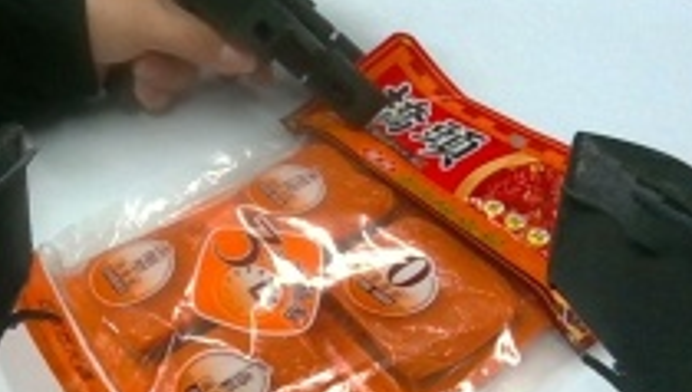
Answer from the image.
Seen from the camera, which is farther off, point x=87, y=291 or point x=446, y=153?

point x=446, y=153

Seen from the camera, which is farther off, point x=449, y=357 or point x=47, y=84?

point x=47, y=84

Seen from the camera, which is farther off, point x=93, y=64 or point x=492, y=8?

point x=492, y=8

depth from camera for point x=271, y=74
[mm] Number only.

428

